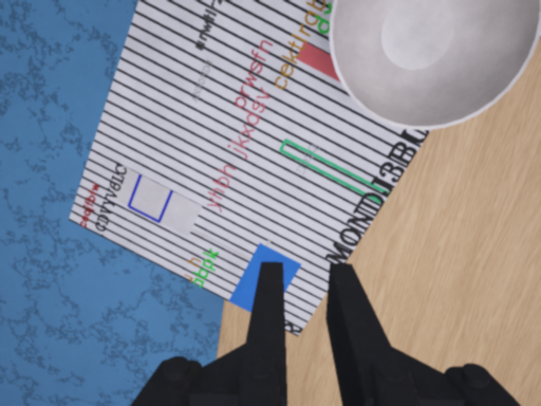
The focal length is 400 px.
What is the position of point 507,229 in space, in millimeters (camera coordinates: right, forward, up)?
(258, 439, -29)

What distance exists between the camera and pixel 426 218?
448 mm

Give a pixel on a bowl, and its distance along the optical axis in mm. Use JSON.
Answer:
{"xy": [431, 56], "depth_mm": 389}

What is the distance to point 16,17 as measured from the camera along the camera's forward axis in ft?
3.63

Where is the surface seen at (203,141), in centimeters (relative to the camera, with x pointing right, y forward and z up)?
(-7.5, 45.3, 6.9)

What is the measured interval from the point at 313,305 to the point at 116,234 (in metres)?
0.26

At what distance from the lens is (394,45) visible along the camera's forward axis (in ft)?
1.28

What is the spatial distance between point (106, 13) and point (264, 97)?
865mm

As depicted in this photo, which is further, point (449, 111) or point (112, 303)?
point (112, 303)

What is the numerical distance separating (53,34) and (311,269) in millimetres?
1047

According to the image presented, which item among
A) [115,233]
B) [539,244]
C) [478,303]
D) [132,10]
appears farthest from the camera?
[132,10]

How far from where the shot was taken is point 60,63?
1.13 meters

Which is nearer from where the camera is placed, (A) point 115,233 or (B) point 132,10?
(A) point 115,233

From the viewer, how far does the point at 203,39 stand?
1.373ft

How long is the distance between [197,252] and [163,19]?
10.41 inches

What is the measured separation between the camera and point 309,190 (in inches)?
17.87

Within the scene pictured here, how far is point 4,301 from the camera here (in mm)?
1440

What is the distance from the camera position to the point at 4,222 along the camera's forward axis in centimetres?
133.0
